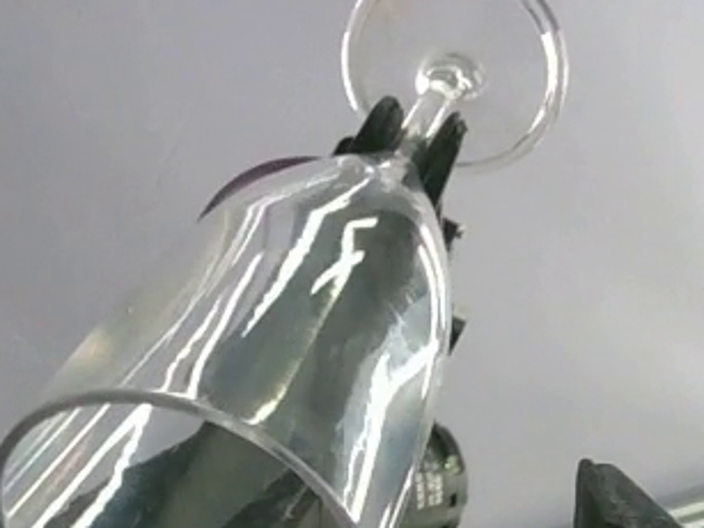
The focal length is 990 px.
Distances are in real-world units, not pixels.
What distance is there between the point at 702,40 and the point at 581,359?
0.307m

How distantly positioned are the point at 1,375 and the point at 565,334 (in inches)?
19.55

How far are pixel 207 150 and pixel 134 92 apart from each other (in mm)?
71

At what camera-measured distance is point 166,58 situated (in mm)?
823

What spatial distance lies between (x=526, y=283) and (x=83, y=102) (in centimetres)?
40.2

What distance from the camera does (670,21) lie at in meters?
0.848

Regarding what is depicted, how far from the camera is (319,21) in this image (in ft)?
2.711

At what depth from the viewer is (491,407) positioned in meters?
0.922

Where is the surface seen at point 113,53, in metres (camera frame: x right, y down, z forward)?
(-0.183, -0.163, 0.819)

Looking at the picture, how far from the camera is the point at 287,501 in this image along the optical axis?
0.117 meters

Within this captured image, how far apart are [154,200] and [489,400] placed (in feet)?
1.143

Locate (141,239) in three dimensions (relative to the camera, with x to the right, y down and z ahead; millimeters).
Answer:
(-172, -18, 855)

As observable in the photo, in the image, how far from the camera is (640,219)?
889 mm

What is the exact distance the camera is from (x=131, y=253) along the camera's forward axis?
85.7cm

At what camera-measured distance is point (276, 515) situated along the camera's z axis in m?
0.112

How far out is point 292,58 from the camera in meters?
0.831

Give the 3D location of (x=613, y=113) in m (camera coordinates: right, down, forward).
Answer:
(0.232, -0.132, 0.864)

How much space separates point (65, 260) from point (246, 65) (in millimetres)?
220
